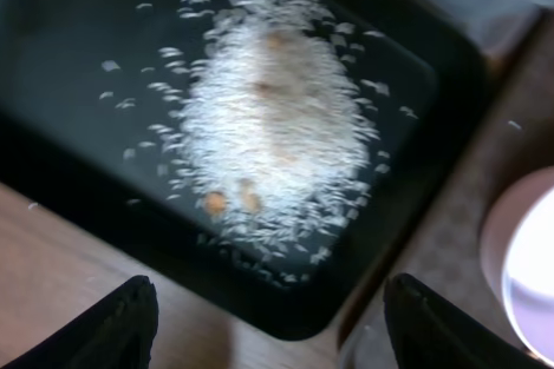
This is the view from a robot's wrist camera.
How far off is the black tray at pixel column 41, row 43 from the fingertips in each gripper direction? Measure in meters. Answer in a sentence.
The end effector reaches the black tray with its fingertips after moving 0.132 meters left, 0.036 meters up and 0.160 meters forward.
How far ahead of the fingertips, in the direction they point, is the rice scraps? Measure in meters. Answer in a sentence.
Along the gripper's pointing direction, the rice scraps lie ahead of the fingertips by 0.140 meters.
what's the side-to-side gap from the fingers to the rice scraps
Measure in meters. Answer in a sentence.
The side offset from the fingertips to the rice scraps works out to 0.006 meters right.
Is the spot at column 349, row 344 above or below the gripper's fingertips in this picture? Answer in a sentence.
In the picture, the spot at column 349, row 344 is below the gripper's fingertips.
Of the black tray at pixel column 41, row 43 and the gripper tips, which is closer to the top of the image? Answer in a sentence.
The black tray at pixel column 41, row 43 is nearer the top of the image than the gripper tips.
